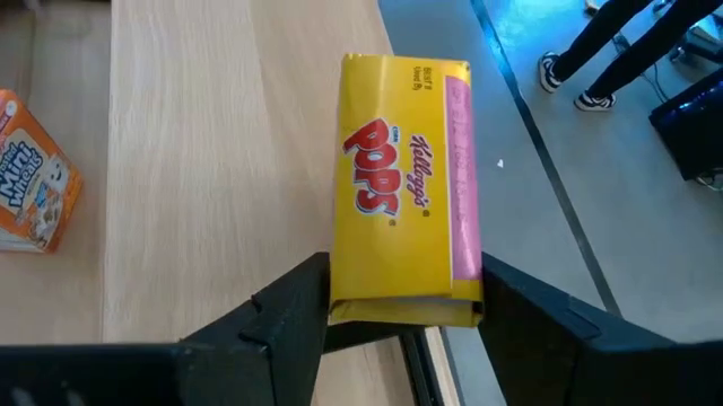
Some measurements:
**distance from fingertips to the yellow cereal box located at (408, 249) in cm?**
2.1

